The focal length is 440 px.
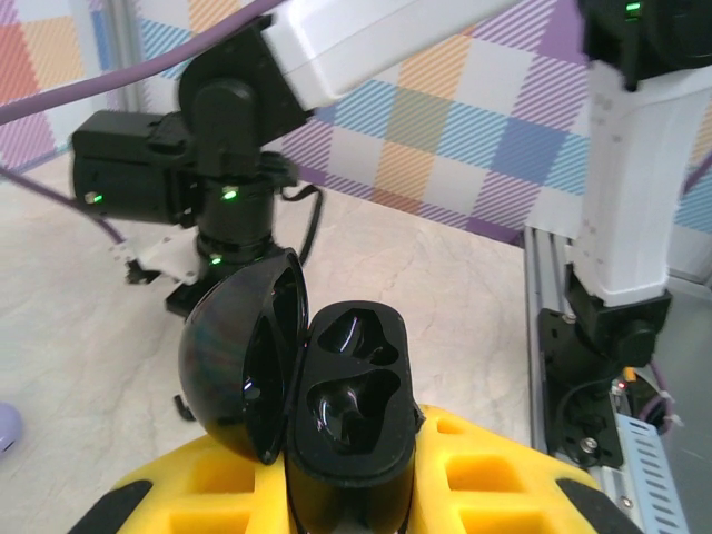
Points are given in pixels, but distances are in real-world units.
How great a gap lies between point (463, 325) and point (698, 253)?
0.442m

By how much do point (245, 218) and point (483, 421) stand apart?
0.296m

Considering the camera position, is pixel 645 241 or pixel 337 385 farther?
pixel 645 241

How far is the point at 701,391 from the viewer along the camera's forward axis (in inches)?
19.75

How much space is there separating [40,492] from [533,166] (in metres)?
0.703

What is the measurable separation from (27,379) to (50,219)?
0.807ft

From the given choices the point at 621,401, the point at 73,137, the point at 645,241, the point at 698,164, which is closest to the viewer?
the point at 73,137

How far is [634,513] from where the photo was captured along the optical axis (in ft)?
1.221

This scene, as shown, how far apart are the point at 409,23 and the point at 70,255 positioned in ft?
1.497

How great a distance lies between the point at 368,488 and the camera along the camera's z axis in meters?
0.059

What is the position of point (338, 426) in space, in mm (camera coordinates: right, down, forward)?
(-2, 27, 73)

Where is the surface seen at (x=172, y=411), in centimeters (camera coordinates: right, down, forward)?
(-15.2, 12.3, 37.4)

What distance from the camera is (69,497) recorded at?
12.18 inches

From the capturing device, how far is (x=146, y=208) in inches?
11.23

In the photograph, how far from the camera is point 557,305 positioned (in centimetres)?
58.1

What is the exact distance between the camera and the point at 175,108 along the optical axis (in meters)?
0.797

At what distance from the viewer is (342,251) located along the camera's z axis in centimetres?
58.9

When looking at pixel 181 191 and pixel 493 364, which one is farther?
pixel 493 364

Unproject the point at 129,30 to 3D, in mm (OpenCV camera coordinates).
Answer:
(-366, -396, 718)

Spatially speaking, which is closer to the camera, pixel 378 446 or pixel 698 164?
pixel 378 446

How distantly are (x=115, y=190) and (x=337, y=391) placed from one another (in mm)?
261

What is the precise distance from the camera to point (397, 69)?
0.654 m

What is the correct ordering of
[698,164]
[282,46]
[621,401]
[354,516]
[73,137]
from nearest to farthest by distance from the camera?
[354,516] < [282,46] < [73,137] < [621,401] < [698,164]
